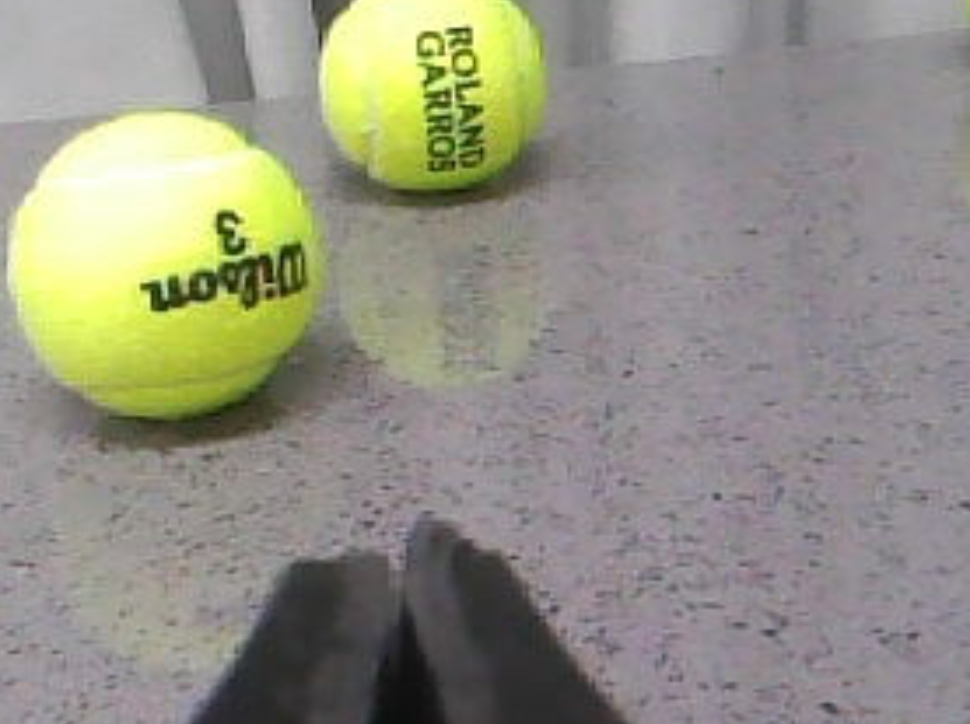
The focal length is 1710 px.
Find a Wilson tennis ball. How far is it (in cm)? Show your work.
Location: (166, 260)
Edge pixels: (35, 180), (288, 349)
Span in the image = sqrt((288 - 35)^2 + (349 - 180)^2) = 304 px
Actual span ≈ 6.5 cm
Depth = focal length * actual span / span in the image = 1710 * 6.5 / 304 = 36.6 cm
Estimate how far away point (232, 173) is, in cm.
36.6
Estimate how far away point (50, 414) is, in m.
0.396
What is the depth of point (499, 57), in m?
0.499
